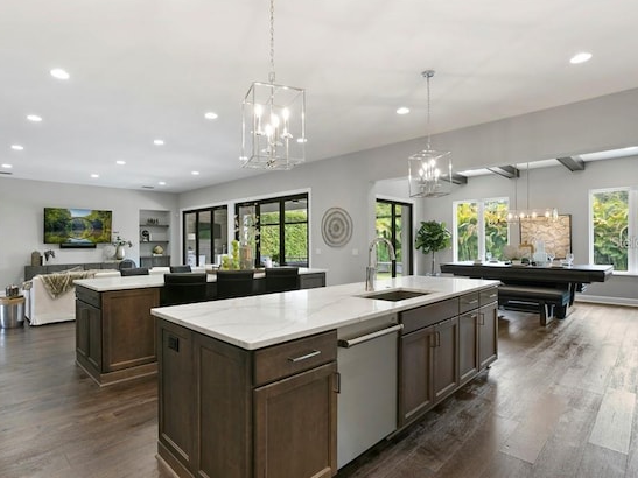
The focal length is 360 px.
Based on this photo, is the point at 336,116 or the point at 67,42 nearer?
the point at 67,42

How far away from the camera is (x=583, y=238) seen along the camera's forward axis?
790cm

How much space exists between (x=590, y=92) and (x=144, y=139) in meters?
5.84

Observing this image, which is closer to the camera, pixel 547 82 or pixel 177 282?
pixel 177 282

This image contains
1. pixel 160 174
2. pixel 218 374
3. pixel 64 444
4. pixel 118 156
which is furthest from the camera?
pixel 160 174

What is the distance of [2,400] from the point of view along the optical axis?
109 inches

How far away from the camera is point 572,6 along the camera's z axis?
2.52 metres

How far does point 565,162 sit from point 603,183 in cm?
114

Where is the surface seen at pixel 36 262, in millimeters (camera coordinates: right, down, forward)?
(-7027, 593, 8572)

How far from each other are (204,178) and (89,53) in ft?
19.7

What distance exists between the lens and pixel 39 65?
3107 millimetres

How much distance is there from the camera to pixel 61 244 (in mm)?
9170

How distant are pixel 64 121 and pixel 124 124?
0.74 m

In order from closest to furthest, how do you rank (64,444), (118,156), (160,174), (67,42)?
1. (64,444)
2. (67,42)
3. (118,156)
4. (160,174)

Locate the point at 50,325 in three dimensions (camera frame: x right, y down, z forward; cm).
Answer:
(-414, 134, 531)

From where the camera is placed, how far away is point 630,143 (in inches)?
159

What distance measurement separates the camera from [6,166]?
23.4ft

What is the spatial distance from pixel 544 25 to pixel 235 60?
7.95ft

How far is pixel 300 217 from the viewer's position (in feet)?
24.9

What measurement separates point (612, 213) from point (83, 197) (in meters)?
12.7

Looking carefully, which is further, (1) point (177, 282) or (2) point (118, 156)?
(2) point (118, 156)

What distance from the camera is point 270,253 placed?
8.24 m

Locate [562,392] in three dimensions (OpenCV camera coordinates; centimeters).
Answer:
(208, 131, 315)
